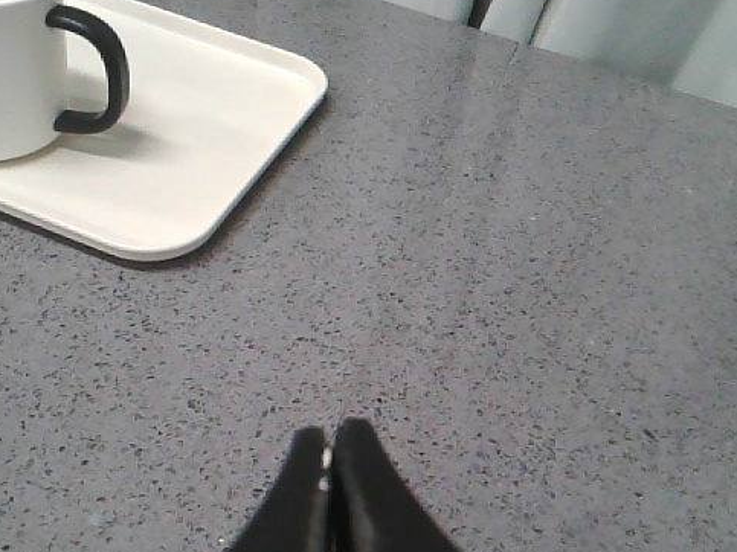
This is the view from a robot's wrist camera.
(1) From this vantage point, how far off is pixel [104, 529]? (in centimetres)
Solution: ~25.0 centimetres
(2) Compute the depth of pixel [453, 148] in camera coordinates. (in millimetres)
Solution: ~469 millimetres
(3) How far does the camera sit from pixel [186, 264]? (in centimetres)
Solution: ~34.9 centimetres
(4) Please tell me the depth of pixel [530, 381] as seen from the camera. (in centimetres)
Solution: ~33.7 centimetres
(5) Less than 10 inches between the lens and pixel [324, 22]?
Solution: no
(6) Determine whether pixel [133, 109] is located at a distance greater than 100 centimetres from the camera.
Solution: no
